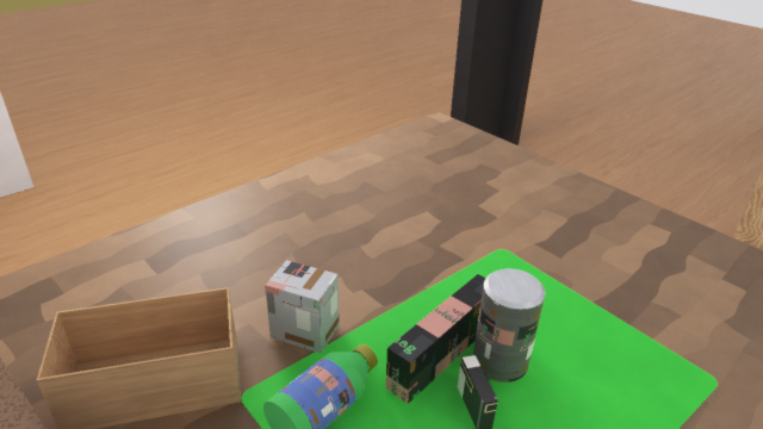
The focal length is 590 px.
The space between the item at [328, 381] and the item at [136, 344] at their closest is 0.048 metres.
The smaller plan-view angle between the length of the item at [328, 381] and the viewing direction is 40 deg.
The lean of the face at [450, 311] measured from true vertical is 90 deg.
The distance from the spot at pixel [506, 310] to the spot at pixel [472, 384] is 0.086 metres.
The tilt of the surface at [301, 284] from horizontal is 0 deg.
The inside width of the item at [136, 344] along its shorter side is 0.094 metres.
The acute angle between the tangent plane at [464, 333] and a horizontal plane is 90 deg.
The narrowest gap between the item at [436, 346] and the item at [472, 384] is 0.026 metres.
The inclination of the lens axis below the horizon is 33 deg.
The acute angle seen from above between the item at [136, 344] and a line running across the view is 14 deg.
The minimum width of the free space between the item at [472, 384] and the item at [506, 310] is 0.018 metres.
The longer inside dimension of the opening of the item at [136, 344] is 0.180 metres.
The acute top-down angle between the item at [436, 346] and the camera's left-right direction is 48 deg.
